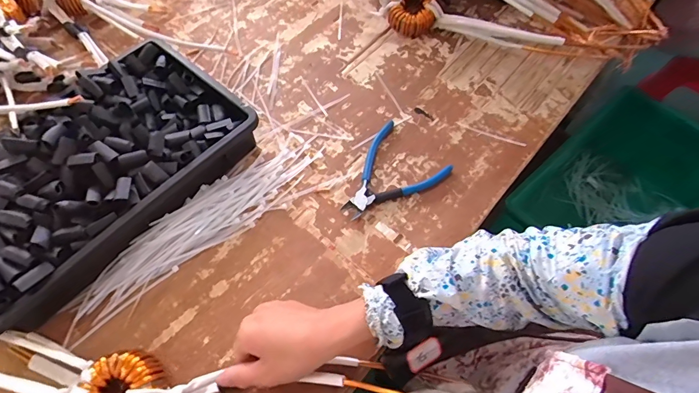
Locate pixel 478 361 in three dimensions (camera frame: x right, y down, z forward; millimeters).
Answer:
(168, 216, 505)

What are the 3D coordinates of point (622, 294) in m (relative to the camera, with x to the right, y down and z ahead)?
(0.193, 0.069, 0.274)

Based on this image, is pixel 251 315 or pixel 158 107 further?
pixel 158 107

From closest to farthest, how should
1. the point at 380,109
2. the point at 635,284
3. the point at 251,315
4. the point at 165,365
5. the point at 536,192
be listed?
the point at 635,284 < the point at 251,315 < the point at 165,365 < the point at 380,109 < the point at 536,192

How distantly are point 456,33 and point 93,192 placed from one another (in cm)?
55.5

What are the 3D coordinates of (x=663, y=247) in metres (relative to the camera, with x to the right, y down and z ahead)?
(0.211, 0.034, 0.260)

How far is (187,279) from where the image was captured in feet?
1.49

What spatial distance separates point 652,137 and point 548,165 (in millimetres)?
241

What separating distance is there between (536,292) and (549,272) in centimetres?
3.2

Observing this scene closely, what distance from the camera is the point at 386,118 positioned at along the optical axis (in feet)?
1.81

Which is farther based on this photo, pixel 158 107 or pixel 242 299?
pixel 158 107

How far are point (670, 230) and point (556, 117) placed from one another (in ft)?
0.98

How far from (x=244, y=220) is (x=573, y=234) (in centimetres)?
35.6

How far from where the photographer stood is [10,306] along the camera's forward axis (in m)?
0.39

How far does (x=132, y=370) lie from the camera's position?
0.37 m

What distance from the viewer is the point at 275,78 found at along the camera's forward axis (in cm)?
60.1

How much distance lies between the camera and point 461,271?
1.182 ft

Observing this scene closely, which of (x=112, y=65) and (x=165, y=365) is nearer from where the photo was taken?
(x=165, y=365)

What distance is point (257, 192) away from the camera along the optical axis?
1.632 feet

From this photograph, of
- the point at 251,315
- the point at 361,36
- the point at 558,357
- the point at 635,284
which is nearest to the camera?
the point at 635,284

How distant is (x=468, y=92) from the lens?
565 mm

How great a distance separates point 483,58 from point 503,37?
3.8 cm

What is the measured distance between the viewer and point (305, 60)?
2.034 feet
